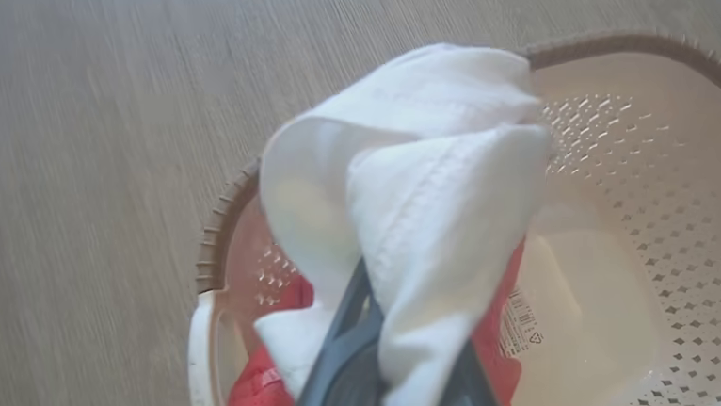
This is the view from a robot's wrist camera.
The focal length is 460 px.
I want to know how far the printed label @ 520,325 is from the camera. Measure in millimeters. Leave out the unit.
328

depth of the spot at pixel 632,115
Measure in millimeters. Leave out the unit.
268

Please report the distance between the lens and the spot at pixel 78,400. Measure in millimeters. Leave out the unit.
358

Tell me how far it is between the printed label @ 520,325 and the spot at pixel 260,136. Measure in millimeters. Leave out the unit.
261

